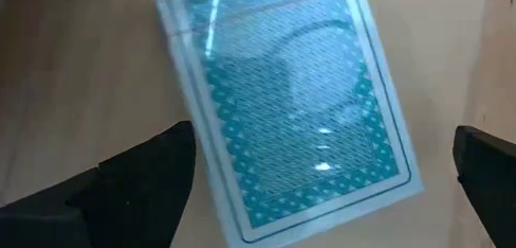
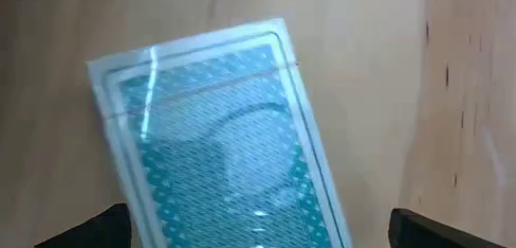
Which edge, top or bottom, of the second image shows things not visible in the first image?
Top
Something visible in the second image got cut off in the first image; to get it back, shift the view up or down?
Up
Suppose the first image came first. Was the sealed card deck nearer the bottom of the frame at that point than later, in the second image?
No
